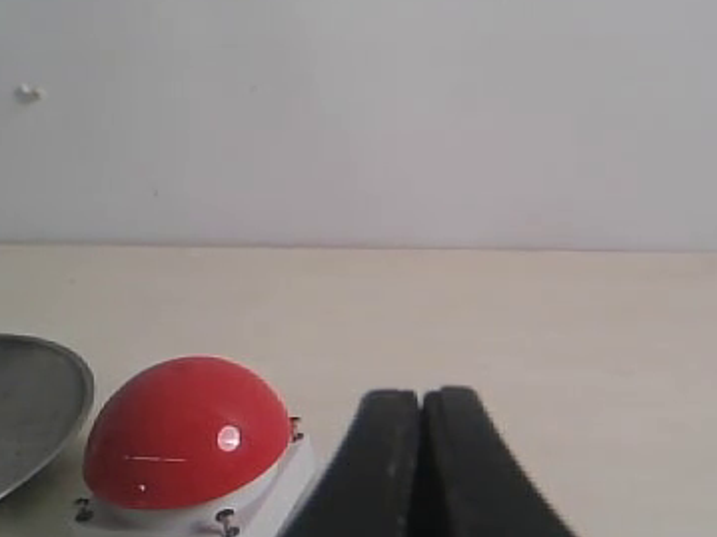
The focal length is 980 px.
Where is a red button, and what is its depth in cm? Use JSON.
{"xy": [188, 430], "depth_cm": 42.3}
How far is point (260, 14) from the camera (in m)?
0.686
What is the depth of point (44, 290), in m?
0.711
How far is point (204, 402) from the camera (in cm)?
43.2
